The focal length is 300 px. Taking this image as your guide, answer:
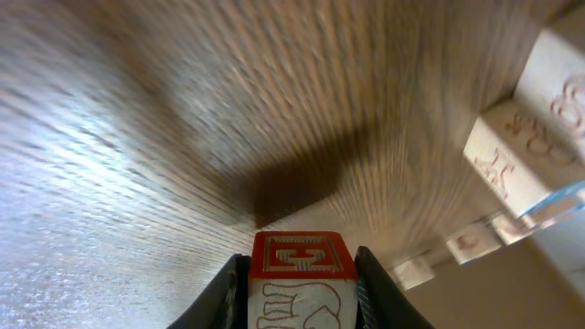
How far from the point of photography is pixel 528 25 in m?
0.07

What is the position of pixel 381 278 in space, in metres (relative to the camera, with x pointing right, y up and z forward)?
(0.022, -0.028, 0.072)

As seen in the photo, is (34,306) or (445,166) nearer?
(34,306)

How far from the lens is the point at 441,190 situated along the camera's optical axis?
159 millimetres

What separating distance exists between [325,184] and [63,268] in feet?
0.25

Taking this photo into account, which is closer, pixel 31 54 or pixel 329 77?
pixel 31 54

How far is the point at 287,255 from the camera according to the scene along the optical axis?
0.279 feet

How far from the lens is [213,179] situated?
0.07 metres

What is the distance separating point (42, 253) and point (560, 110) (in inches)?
5.27

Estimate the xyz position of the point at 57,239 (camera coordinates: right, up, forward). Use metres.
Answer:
(-0.054, -0.017, 0.068)

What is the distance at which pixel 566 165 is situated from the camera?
0.264ft

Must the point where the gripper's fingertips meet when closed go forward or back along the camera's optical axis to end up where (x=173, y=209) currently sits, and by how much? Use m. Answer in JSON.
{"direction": "back", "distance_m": 0.019}

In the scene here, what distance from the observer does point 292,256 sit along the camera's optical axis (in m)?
0.09

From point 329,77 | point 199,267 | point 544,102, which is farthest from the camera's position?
point 199,267

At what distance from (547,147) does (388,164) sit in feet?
0.14

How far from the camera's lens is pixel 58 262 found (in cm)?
7.6

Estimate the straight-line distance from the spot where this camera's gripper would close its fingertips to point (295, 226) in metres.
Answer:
0.03

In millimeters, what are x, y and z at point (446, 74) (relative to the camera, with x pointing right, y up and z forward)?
(37, 22, 72)

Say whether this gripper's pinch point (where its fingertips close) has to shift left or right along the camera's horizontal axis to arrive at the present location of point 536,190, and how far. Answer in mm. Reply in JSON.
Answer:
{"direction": "right", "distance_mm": 72}

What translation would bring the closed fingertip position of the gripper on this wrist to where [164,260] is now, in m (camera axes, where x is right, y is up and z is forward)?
(-0.042, 0.001, 0.004)

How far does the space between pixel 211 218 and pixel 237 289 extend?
22 millimetres

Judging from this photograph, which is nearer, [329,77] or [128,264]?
[329,77]

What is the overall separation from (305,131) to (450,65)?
38 mm

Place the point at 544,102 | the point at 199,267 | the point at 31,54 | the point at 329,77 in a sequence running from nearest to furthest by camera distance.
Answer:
the point at 31,54, the point at 329,77, the point at 544,102, the point at 199,267

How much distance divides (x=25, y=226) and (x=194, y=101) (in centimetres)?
4.5

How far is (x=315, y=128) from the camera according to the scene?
70 mm

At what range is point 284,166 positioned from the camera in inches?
3.12
